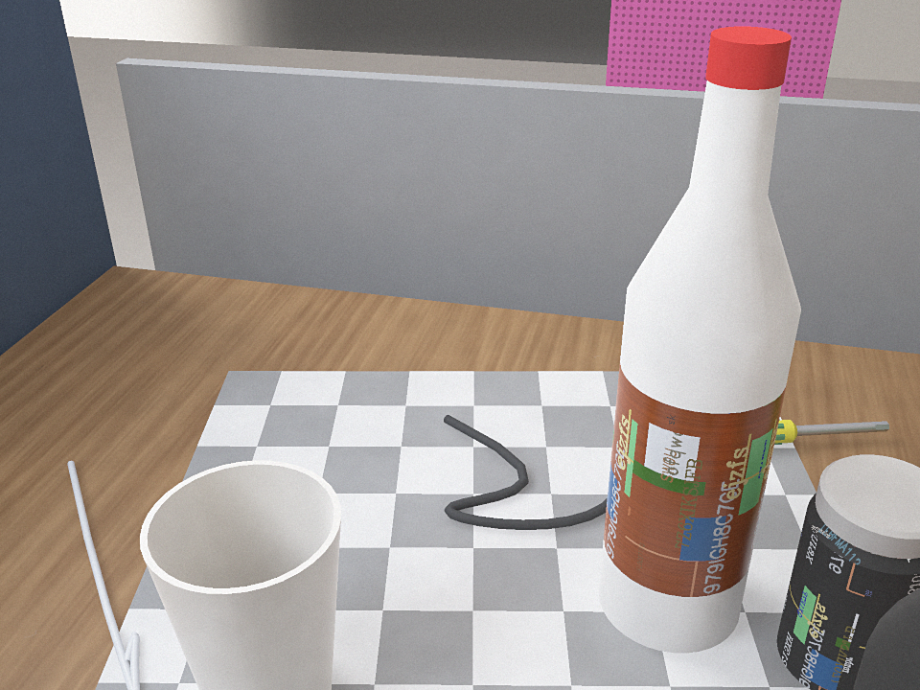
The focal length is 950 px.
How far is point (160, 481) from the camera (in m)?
0.610
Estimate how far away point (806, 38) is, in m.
1.692
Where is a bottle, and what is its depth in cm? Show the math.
Location: (702, 371)
Endpoints: (624, 321), (791, 355)
Apparent size = √((791 − 624)² + (355 − 321)²) = 170 px
True size ≈ 7.3 cm
Distance = focal length × true size / apparent size = 950 × 7.3 / 170 = 40.8 cm
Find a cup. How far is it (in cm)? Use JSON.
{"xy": [244, 548], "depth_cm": 46.1}
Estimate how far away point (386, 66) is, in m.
4.696
